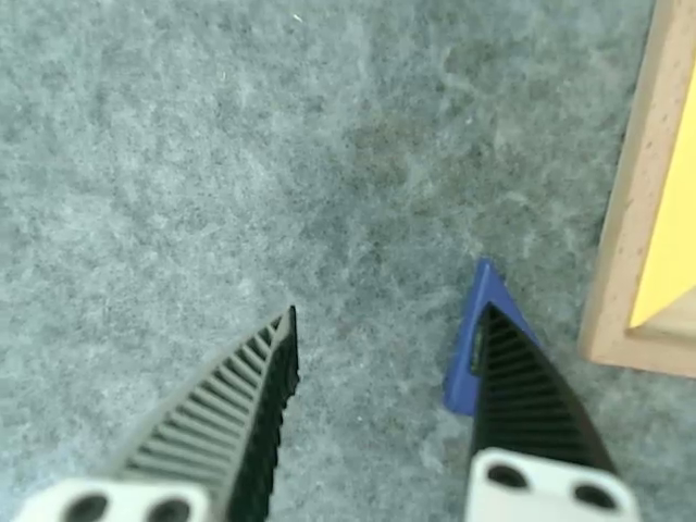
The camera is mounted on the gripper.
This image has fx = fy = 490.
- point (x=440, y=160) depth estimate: 6 inches
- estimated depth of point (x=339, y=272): 6 inches
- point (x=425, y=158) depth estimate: 6 inches
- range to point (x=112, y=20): 5 inches
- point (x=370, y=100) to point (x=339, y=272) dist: 2 inches
